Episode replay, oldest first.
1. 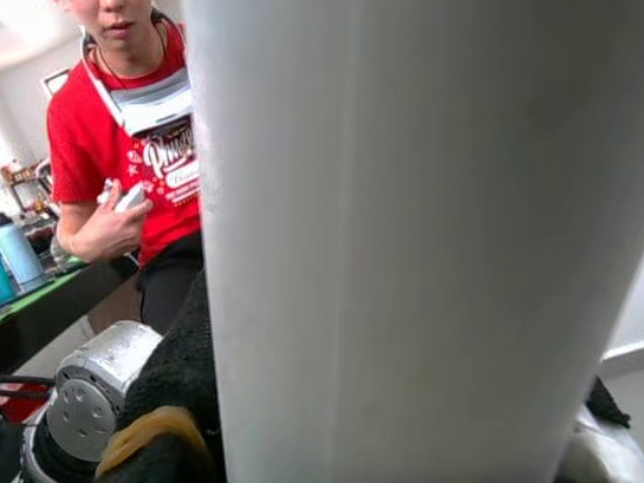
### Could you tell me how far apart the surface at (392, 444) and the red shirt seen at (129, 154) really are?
38.2 inches.

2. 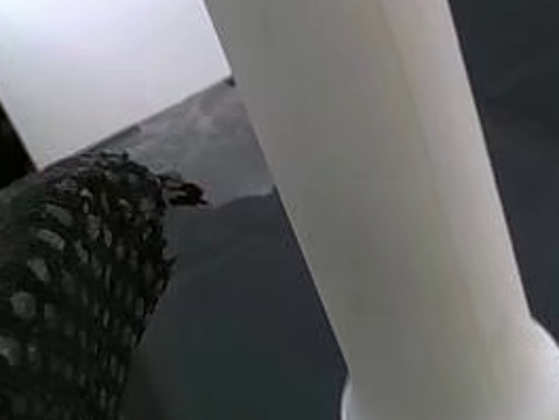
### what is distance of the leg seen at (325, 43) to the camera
4.6 inches.

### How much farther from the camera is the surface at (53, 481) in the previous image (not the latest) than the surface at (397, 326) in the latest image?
5.4 inches.

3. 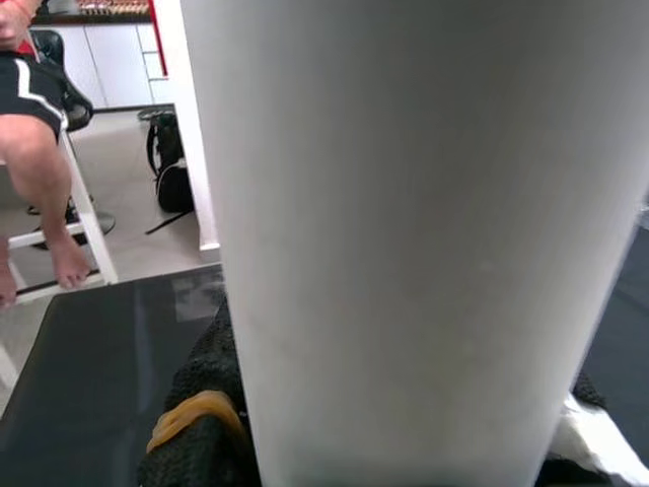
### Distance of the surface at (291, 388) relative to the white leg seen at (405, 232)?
1.2 inches.

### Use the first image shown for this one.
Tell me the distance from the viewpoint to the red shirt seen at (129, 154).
36.4 inches.

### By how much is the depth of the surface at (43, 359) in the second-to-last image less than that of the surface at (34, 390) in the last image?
5.7 inches.

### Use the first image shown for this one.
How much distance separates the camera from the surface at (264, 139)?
2.1 inches.

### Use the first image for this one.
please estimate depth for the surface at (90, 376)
10.5 inches.

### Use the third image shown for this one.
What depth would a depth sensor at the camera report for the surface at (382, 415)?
2.4 inches.

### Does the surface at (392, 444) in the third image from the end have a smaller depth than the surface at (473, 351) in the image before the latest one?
Yep.

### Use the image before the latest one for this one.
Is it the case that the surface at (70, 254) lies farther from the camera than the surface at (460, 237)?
Nope.

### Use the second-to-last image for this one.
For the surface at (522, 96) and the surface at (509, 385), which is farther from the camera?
The surface at (522, 96).

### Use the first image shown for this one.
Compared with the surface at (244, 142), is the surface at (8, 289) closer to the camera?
Nope.

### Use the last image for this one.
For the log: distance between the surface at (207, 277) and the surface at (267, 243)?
10.4 inches.

